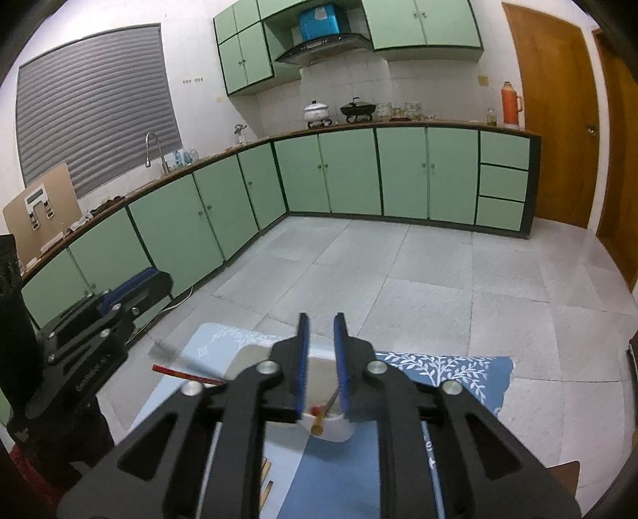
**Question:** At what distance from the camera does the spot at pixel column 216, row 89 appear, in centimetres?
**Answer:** Roughly 185.7 cm.

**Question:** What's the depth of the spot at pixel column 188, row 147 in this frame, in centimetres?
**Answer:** It's roughly 180.3 cm from the lens.

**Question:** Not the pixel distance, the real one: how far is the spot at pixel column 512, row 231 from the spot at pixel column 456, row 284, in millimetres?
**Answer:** 791 mm

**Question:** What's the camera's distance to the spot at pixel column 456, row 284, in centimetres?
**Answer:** Around 117.0 cm.

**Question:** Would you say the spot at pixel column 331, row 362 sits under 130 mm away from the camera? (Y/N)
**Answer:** N

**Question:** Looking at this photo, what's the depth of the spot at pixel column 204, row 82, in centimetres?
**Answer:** Looks like 170.9 cm.

